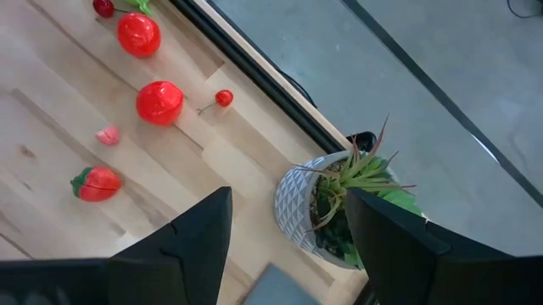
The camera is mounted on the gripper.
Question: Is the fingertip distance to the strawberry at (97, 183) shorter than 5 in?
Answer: nope

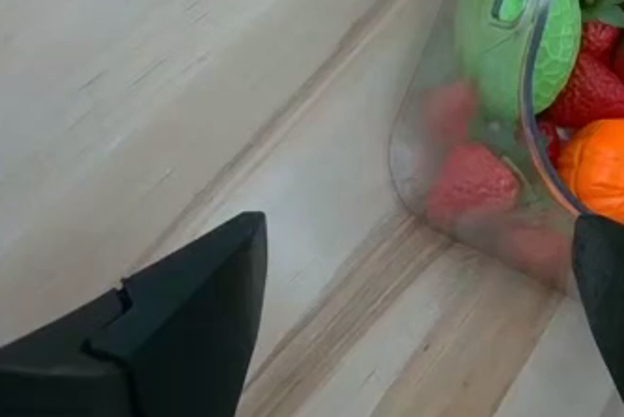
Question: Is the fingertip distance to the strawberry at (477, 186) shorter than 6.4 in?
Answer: yep

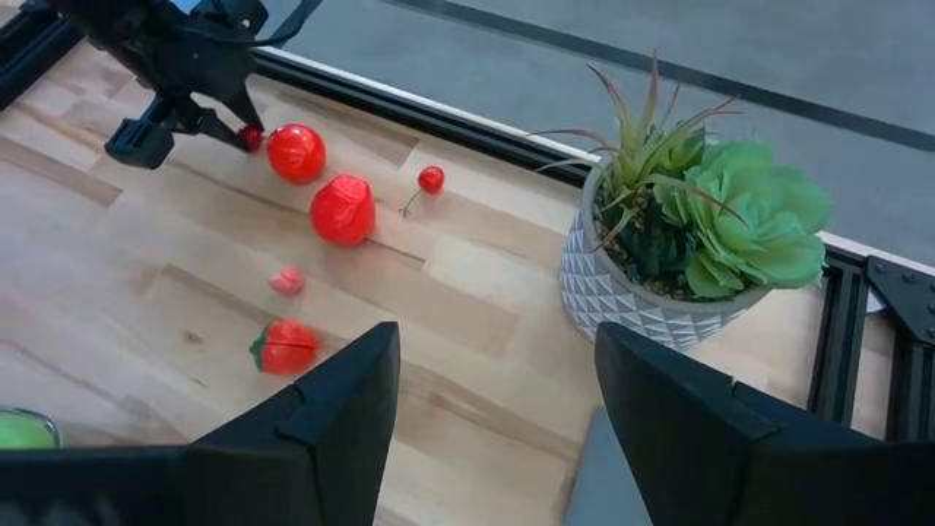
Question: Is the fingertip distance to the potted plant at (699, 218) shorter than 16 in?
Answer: yep

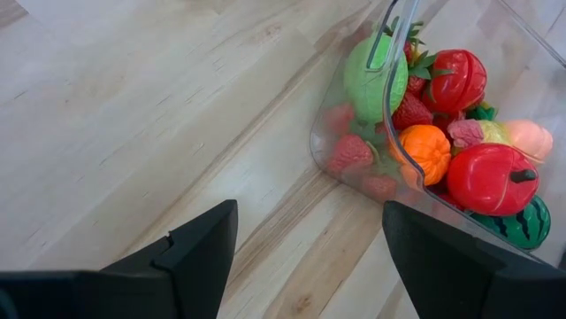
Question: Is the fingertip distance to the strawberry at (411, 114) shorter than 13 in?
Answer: yep

